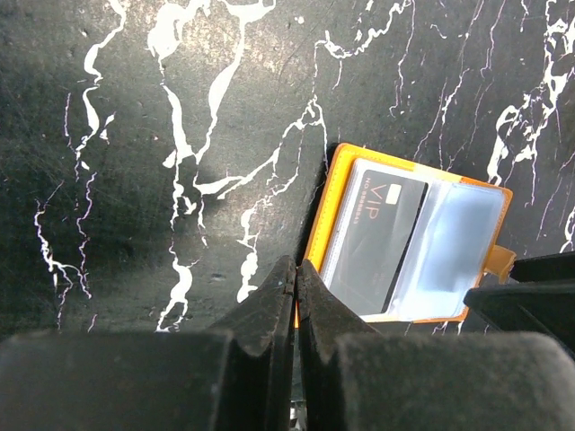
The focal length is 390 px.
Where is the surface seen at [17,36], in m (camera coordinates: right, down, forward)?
(-0.089, -0.059, 0.130)

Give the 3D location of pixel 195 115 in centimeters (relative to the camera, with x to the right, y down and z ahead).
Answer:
(-3.8, -4.2, 16.3)

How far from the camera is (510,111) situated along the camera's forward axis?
0.250 m

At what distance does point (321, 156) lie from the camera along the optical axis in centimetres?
19.6

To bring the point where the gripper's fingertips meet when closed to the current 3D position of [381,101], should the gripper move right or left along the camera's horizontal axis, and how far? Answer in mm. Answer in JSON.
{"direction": "right", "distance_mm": 46}

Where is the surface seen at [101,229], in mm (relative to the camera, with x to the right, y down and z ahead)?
(-76, 6, 161)

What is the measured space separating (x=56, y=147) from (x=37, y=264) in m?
0.047

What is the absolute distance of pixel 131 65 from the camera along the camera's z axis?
147 mm

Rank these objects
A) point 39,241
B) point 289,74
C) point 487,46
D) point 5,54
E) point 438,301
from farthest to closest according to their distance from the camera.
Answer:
point 438,301 > point 487,46 > point 289,74 > point 39,241 > point 5,54

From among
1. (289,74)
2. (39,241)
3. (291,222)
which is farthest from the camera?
(291,222)

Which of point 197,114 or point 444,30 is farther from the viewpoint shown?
point 444,30

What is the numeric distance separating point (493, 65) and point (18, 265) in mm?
266

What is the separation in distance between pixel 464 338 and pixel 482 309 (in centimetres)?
23.7

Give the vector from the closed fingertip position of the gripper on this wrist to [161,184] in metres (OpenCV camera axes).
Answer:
(-0.056, -0.032, 0.017)

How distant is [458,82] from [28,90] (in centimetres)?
21.1

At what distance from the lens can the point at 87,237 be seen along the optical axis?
0.159 m

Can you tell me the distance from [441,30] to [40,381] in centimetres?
23.2

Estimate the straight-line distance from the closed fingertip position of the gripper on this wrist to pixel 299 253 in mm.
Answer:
60

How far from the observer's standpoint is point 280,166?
188 millimetres

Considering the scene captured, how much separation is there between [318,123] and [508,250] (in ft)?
0.596

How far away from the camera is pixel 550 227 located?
0.318m

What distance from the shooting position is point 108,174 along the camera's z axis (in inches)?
6.12

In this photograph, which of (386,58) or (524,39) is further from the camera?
(524,39)

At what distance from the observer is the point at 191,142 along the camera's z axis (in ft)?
0.544

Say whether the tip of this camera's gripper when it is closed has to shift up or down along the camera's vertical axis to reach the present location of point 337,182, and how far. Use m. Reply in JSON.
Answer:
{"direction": "up", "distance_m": 0.036}

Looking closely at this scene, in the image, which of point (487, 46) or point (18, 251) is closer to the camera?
point (18, 251)

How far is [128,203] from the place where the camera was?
162mm
